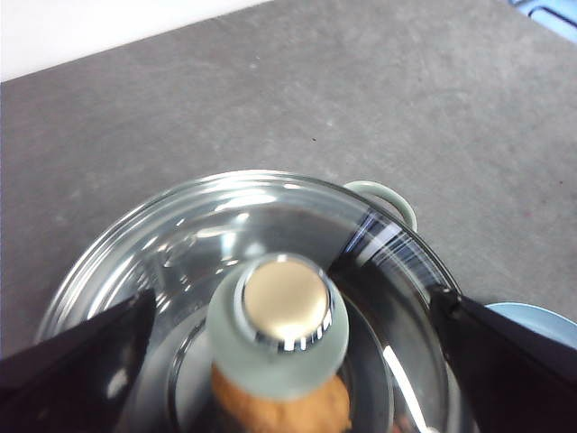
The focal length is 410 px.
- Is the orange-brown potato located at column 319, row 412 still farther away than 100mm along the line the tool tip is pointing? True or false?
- false
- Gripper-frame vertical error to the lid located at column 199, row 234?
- 1.4in down
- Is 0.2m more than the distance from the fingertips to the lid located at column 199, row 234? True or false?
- true
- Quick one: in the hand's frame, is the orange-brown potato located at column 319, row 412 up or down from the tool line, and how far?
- 4.9in down
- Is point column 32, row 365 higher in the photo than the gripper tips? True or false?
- false
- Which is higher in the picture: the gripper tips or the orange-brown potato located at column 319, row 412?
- the gripper tips
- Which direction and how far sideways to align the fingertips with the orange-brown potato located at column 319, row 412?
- 0.6in right
